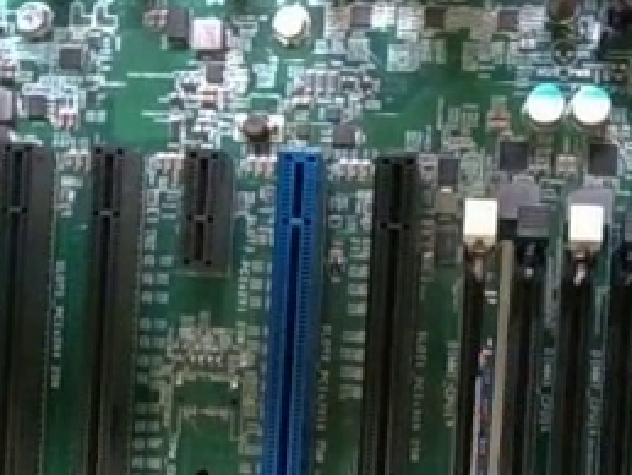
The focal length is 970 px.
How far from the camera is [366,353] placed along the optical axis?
203mm

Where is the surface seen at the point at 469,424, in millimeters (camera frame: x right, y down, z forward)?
(32, 40, 200)

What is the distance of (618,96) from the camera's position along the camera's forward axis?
0.674ft

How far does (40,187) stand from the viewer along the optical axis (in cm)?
21.7

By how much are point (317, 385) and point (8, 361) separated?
0.219 ft

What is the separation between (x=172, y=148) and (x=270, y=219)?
27mm

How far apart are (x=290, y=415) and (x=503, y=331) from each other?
1.90 inches

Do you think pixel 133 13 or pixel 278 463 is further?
pixel 133 13

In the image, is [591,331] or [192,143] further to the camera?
[192,143]

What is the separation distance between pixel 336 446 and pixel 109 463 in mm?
49

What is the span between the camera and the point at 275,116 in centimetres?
21.7

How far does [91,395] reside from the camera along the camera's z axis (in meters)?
0.210

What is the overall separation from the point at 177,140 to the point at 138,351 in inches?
1.87

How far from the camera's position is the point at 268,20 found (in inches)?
8.70

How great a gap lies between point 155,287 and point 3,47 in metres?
0.065

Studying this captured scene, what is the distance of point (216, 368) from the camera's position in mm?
213

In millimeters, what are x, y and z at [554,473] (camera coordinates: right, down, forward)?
(50, 49, 195)

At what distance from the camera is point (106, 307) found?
21.3 cm

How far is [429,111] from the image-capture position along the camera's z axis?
212 millimetres

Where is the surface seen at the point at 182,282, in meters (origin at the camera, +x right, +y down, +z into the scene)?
(-0.029, 0.010, 0.217)
